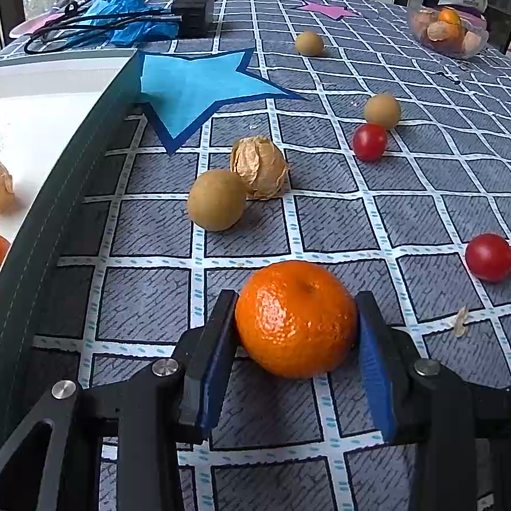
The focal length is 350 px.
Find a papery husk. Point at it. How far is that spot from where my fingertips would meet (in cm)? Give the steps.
Where the fingertips would meet: at (295, 305), depth ≈ 13.1 cm
Papery husk: at (260, 166), depth ≈ 15.7 cm
Forward = object depth − fingertip depth = 15.7 − 13.1 = 2.6 cm
Right of the fingertips ≈ -1.6 cm
Down from the fingertips ≈ -5.7 cm
Straight-line distance = √(forward² + right² + down²) = √(2.6² + (-1.6)² + (-5.7)²) = 6.5 cm
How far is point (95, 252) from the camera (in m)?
0.135
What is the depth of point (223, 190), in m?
0.140
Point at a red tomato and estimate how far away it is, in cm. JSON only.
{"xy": [489, 257], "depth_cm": 14.1}
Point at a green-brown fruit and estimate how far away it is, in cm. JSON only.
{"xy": [217, 200], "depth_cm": 13.8}
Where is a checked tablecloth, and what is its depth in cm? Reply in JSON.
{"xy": [418, 179], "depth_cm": 19.9}
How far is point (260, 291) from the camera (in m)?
0.101
